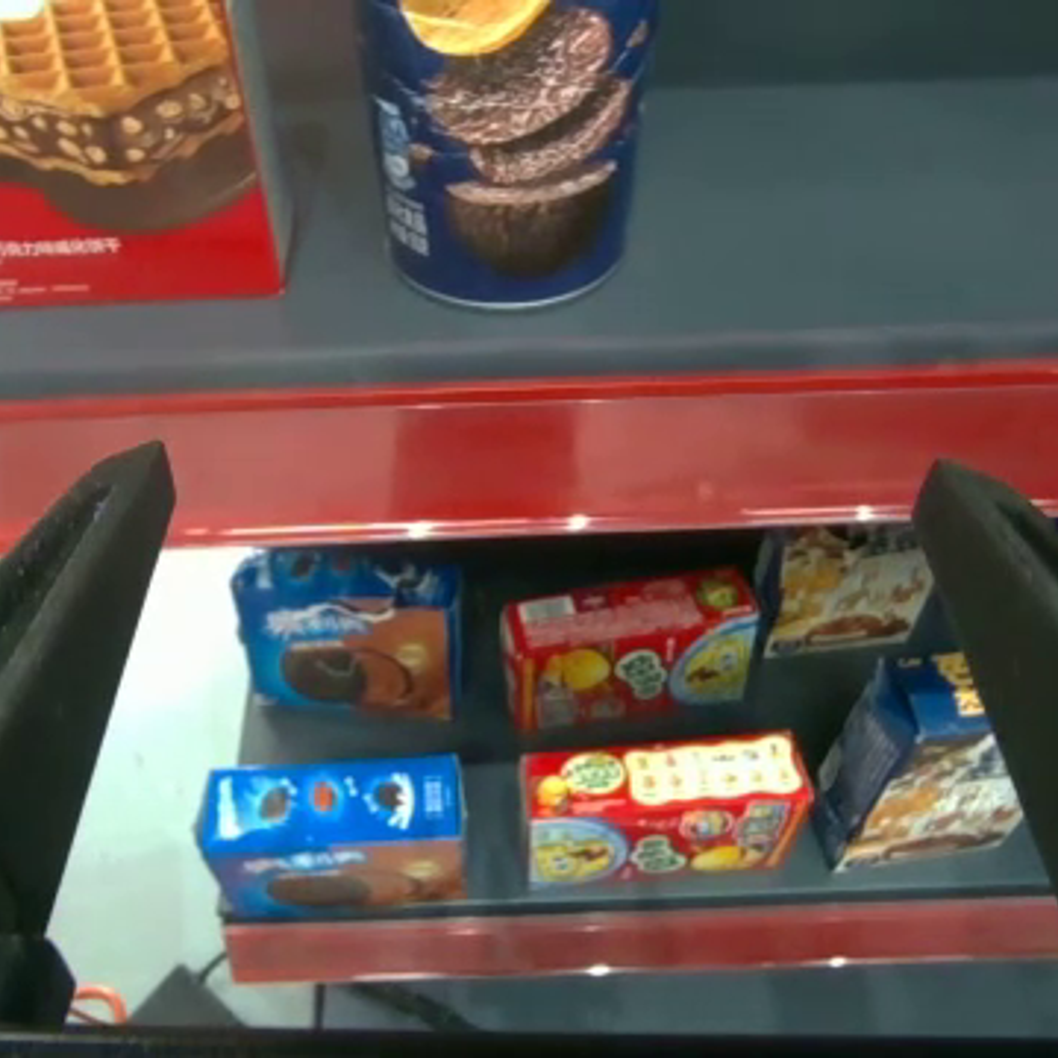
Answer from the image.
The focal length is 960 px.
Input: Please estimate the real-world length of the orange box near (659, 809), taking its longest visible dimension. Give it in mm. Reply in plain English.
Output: Around 137 mm long.
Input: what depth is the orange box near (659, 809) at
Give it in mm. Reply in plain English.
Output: I'd say 458 mm.
